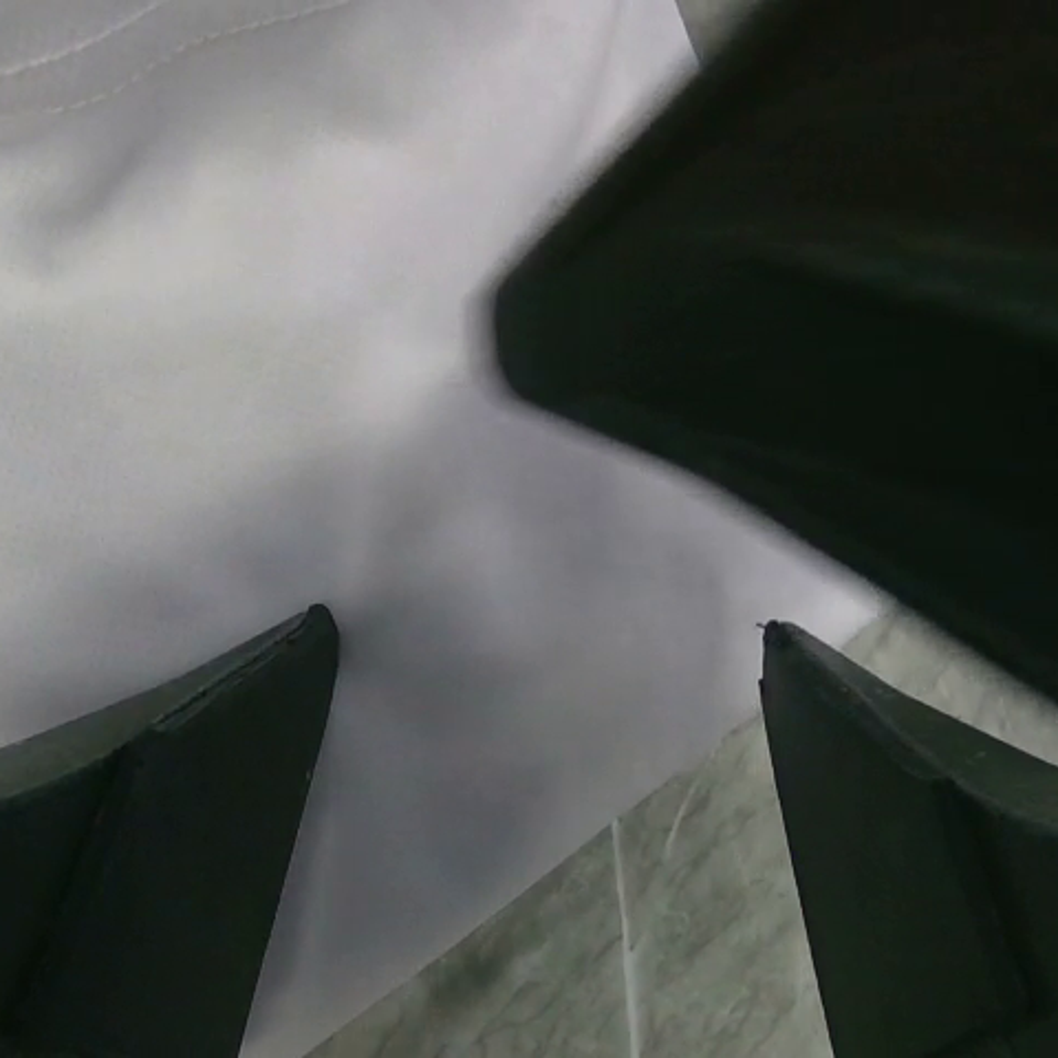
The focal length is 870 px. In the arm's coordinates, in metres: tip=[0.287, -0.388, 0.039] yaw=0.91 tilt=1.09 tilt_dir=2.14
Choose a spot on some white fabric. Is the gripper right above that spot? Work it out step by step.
White fabric: at (195, 241)
Going straight down, the gripper lands at: (477, 635)
Error right in the image ≈ -0.057 m
Error up in the image ≈ 0.066 m
Image right, in the arm's axes = (cos(yaw), sin(yaw)) = (cos(0.91), sin(0.91)) = (0.614, 0.790)
Image up, in the arm's axes = (-sin(yaw), cos(yaw)) = (-0.790, 0.614)
Move = error right * image right + error up * image up = -0.057 * (0.614, 0.790) + 0.066 * (-0.790, 0.614) = (-0.087, -0.005) m
Target = tip + move = (0.287, -0.388) + (-0.087, -0.005) = (0.200, -0.393) m
Distance to move = sqrt((-0.087)^2 + (-0.005)^2) = 0.087 m
Lined up (within 0.02 m)? 0.087 >= 0.02, so no
